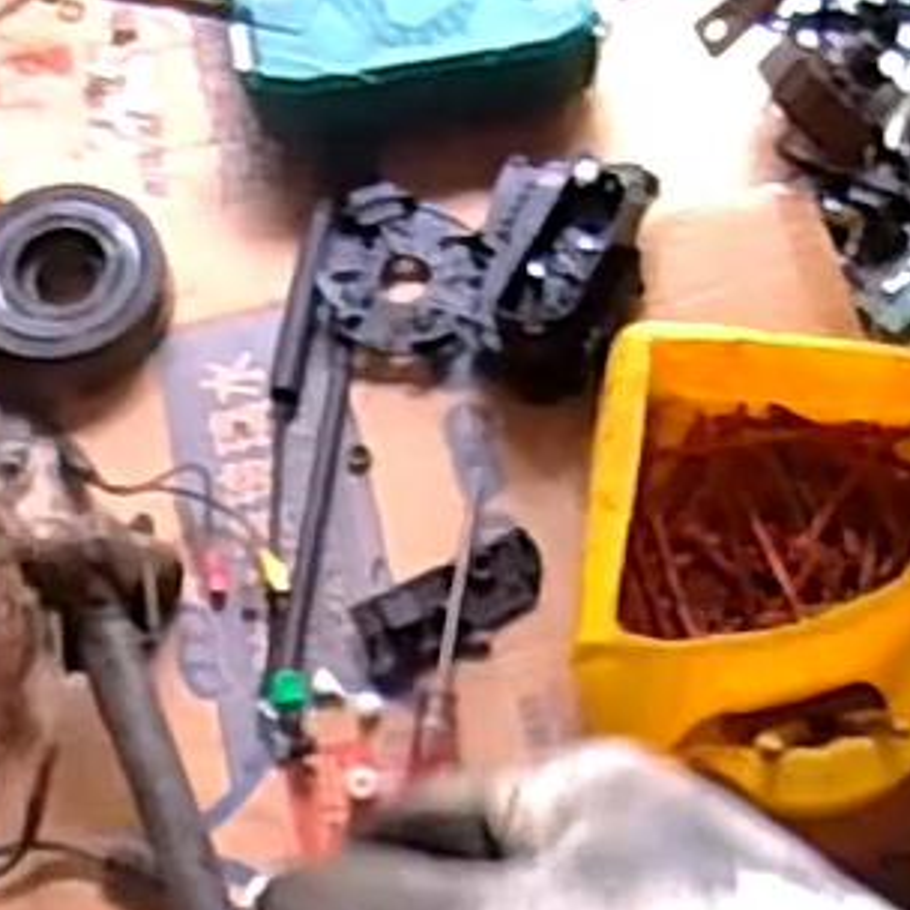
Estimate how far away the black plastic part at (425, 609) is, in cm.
86.8
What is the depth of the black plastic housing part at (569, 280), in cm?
92.2
